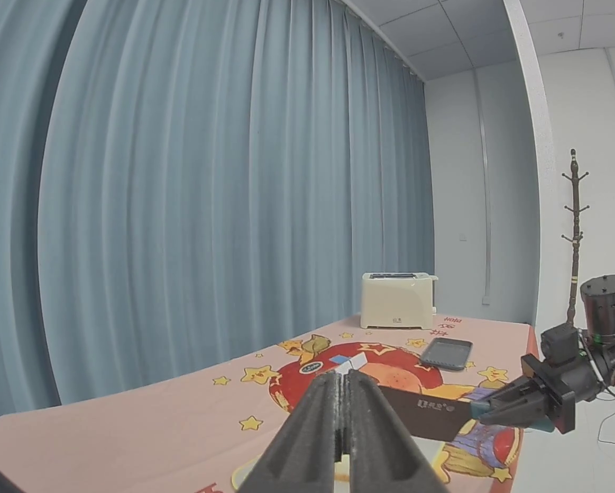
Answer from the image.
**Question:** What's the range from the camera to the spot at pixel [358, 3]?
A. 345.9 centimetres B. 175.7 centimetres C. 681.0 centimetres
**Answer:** B

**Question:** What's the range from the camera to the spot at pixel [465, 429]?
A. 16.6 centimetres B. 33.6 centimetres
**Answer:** B

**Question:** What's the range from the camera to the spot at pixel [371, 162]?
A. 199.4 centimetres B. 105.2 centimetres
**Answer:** A

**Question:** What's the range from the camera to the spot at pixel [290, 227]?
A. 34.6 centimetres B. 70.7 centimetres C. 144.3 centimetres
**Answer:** C

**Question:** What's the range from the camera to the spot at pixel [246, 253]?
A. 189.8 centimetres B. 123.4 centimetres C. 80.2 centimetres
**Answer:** B

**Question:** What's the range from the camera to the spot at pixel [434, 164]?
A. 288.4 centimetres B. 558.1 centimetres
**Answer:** A

